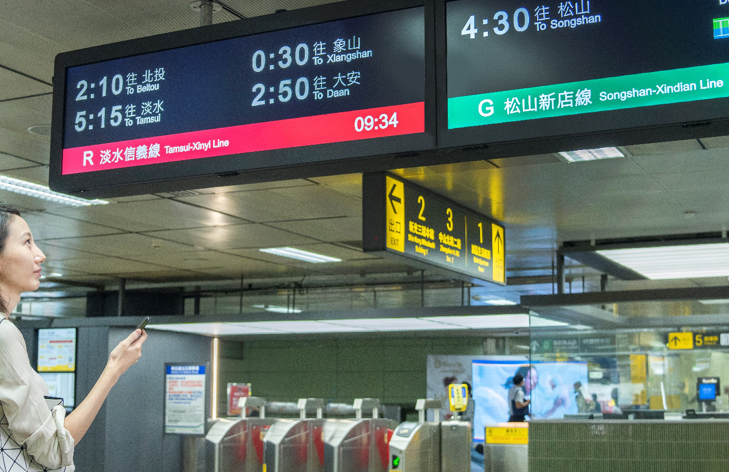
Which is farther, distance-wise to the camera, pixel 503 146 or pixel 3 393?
pixel 503 146

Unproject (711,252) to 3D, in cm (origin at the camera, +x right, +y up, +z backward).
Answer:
(359, -17, -1000)

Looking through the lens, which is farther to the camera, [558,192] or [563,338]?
[563,338]

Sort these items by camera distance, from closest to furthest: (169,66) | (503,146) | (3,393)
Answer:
1. (3,393)
2. (503,146)
3. (169,66)

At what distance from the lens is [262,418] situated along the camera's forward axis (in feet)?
44.0

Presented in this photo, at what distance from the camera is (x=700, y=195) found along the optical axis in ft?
24.6

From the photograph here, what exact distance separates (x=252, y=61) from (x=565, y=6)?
3.93 feet

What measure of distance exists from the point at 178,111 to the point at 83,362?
32.8ft

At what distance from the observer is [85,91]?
4058mm

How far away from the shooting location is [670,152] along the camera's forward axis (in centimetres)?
608

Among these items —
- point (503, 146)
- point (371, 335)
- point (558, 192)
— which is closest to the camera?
point (503, 146)

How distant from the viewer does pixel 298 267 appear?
40.3ft

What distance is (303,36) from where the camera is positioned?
144 inches

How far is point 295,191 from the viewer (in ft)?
24.7

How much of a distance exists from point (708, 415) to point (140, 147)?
605 centimetres

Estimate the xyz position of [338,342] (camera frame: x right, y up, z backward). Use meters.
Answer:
(-0.49, -2.08, -19.39)

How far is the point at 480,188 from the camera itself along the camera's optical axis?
282 inches

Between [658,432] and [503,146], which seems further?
[658,432]

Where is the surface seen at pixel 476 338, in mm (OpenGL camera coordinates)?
(2112, -1934, -18578)

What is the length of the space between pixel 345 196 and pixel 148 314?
7.06 meters

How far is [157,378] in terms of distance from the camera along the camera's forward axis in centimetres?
1322

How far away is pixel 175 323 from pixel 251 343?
310 inches

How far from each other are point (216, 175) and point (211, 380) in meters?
10.4
